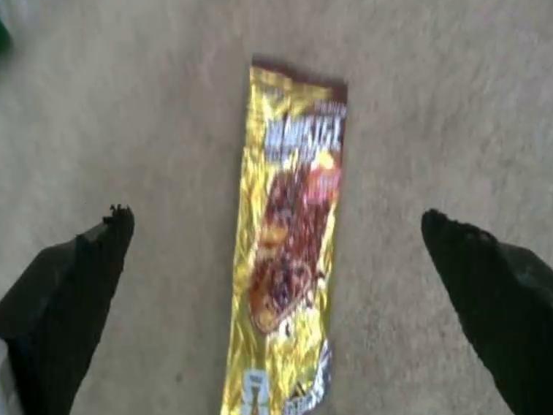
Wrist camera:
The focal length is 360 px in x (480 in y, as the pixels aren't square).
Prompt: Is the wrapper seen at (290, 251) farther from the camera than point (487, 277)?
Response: Yes.

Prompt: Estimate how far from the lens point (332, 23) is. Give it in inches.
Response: The camera is 11.7in from point (332, 23).

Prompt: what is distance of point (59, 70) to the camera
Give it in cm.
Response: Its depth is about 26.8cm.

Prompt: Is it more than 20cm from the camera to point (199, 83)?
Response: Yes.

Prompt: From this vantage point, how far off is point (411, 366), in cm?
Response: Maybe 26.0cm.

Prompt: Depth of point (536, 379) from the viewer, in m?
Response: I'd say 0.084m.

